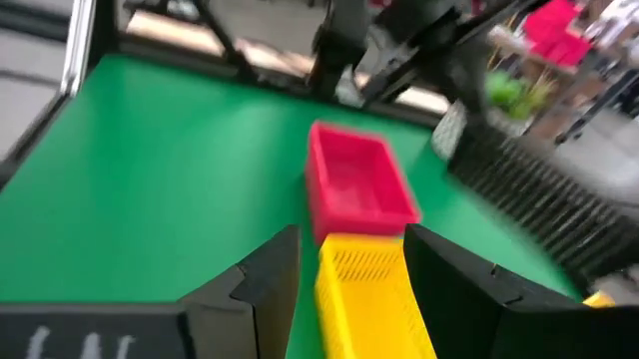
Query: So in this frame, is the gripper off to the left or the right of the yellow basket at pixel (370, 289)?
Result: left
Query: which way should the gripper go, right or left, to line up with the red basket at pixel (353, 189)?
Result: right
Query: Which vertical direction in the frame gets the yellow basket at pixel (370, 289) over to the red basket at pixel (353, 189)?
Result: up
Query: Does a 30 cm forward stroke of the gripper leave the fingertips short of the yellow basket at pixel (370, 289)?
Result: nope
